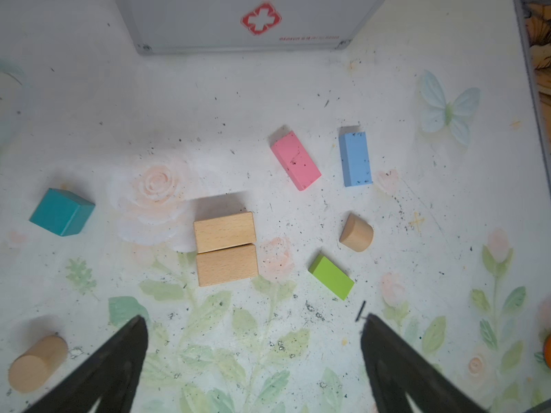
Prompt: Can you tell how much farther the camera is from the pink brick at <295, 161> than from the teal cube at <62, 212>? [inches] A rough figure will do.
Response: 3 inches.

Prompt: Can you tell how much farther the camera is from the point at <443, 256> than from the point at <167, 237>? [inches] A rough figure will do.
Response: 4 inches.

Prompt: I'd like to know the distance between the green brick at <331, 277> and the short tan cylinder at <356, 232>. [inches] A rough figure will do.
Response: 2 inches.

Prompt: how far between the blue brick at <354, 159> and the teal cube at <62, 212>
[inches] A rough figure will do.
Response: 12 inches.

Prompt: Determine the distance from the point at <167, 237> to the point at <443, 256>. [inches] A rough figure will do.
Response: 14 inches.

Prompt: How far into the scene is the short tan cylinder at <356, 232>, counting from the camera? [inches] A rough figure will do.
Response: 11 inches.

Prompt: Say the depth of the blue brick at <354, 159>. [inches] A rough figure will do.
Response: 11 inches.

